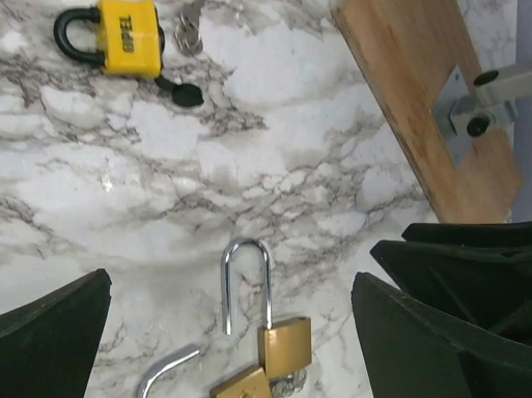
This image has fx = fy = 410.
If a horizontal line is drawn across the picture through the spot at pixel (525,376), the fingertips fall above it.
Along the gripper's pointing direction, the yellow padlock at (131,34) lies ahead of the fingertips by 18.3 cm.
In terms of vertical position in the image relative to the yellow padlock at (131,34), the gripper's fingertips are further down.
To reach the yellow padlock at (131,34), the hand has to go left.
